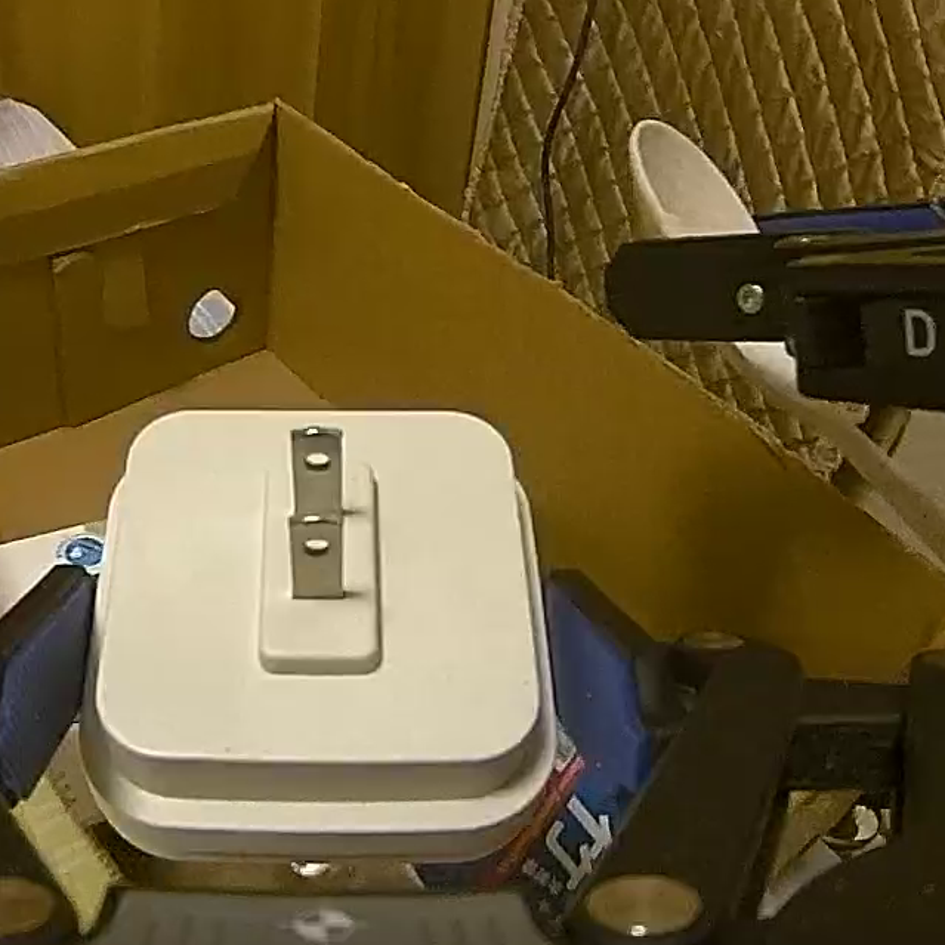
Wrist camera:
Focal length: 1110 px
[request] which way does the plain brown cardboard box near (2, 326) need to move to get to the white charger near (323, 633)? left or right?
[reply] Right
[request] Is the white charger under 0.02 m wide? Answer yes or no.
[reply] No
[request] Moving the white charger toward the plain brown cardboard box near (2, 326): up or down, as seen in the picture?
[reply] Up
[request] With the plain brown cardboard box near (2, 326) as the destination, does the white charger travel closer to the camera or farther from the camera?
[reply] Farther
